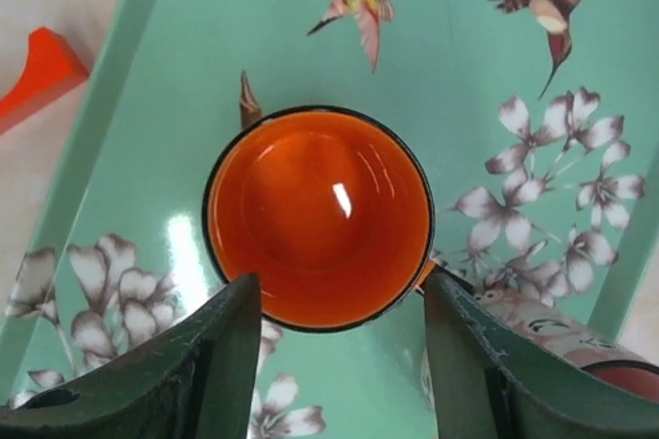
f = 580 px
Q: Is the glossy orange ceramic cup at 317,192 inside the sphere of radius 30 cm centered on the gripper fingertips? Reply YES or NO.
A: YES
Q: Based on the image, should the gripper go right or left to steer clear of the teal floral rectangular tray at 509,12?
A: left
Q: From what you can see on screen, is the teal floral rectangular tray at 509,12 up or down from the glossy orange ceramic cup at 317,192?
A: up
